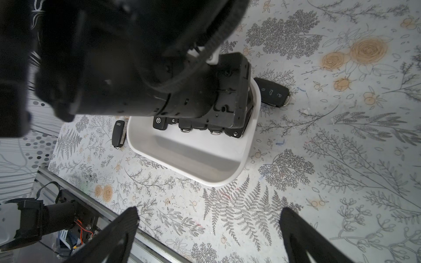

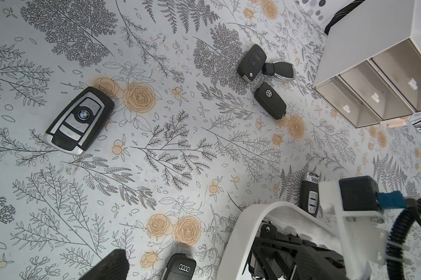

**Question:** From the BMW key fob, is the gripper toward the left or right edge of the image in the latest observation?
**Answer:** right

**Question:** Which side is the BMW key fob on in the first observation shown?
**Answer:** left

